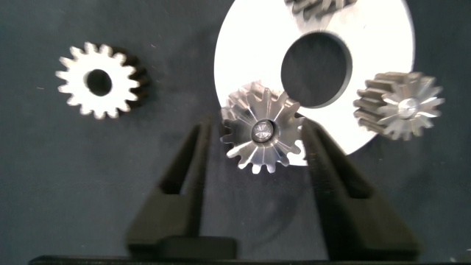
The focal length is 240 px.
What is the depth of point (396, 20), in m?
0.16
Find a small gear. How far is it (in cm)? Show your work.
Pixel: (99, 79)
Edges: (80, 104), (118, 52)
Apparent size = √((118 - 80)² + (104 - 52)²) = 64 px
Actual size ≈ 3.7 cm
Depth = focal length × actual size / apparent size = 240 × 3.7 / 64 = 13.9 cm
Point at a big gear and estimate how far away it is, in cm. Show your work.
Pixel: (259, 132)
Edges: (262, 86), (262, 165)
Apparent size = 165 - 86 = 79 px
Actual size ≈ 4.4 cm
Depth = focal length × actual size / apparent size = 240 × 4.4 / 79 = 13.4 cm
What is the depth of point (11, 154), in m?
0.16
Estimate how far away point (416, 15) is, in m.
0.17
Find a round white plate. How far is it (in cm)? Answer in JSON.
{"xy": [374, 48], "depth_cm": 16.4}
